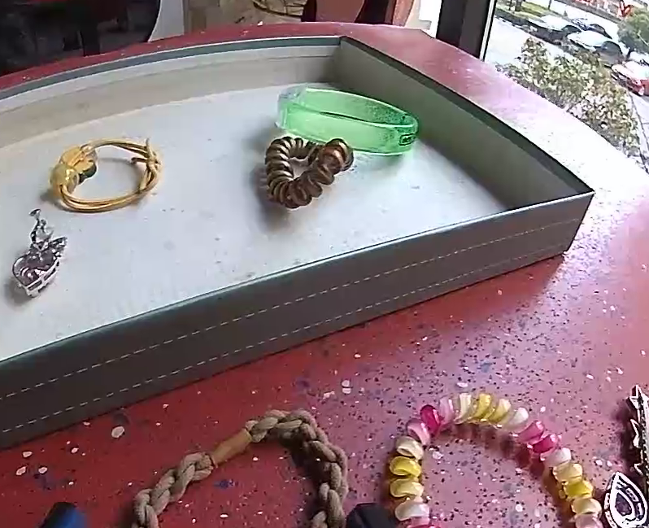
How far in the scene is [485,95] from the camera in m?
0.391

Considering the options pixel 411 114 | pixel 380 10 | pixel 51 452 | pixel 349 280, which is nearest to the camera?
pixel 51 452

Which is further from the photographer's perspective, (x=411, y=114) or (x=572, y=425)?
(x=411, y=114)

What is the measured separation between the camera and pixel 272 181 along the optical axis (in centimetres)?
21.0

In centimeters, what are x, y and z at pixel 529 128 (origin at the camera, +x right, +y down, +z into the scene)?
(15.8, -10.8, 35.2)

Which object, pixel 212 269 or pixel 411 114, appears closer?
pixel 212 269

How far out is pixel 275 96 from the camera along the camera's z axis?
1.021ft

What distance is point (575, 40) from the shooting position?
4.230 meters

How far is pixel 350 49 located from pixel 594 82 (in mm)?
4806

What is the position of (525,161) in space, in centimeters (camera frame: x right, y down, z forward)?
(10.4, -5.6, 24.1)

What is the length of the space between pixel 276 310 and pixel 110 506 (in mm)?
70

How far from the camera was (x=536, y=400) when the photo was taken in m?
0.160

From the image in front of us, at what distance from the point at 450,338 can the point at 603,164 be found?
0.259m

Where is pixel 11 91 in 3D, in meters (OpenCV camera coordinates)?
(-0.166, -0.108, 0.234)

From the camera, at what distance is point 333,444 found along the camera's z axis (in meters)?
0.135

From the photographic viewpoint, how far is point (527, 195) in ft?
0.801

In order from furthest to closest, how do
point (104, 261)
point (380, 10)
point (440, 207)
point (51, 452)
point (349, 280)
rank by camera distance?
1. point (380, 10)
2. point (440, 207)
3. point (104, 261)
4. point (349, 280)
5. point (51, 452)

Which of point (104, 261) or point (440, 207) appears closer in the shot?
point (104, 261)

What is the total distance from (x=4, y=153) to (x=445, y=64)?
1.221 ft

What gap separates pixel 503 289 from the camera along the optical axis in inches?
7.93

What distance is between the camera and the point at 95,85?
26.1 centimetres

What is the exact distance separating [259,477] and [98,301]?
8.3 centimetres

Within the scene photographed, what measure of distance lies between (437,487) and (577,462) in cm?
5.5
